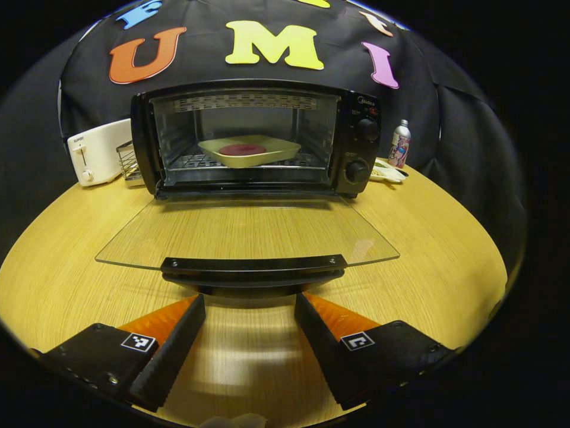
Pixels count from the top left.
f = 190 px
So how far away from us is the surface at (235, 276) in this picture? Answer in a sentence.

The surface at (235, 276) is at a depth of 0.118 metres.

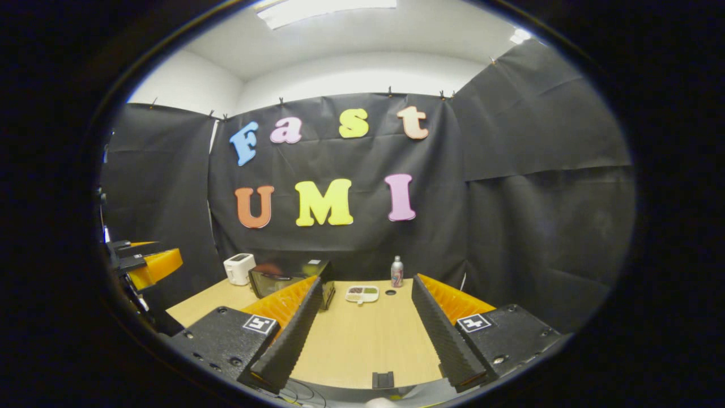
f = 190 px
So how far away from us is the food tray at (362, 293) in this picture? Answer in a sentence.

The food tray at (362, 293) is at a depth of 0.770 metres.

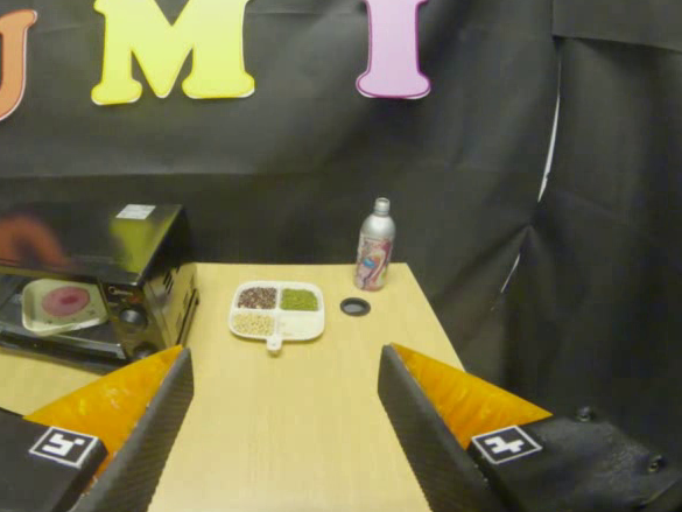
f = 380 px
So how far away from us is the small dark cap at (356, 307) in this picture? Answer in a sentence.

The small dark cap at (356, 307) is at a depth of 0.651 metres.

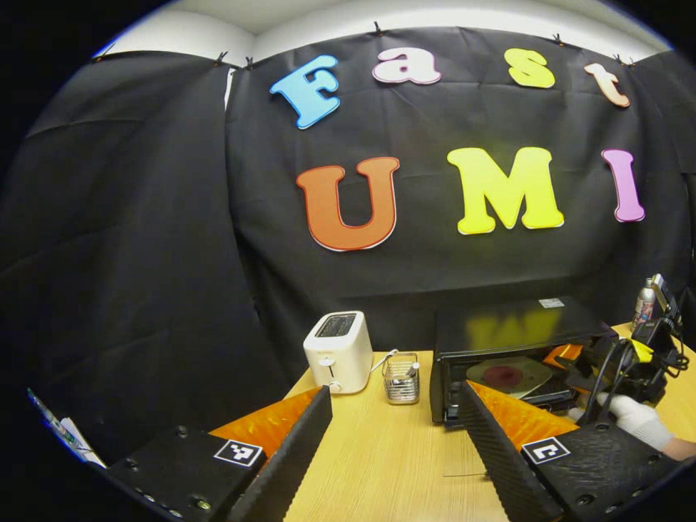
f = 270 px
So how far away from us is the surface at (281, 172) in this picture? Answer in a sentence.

The surface at (281, 172) is at a depth of 0.806 metres.

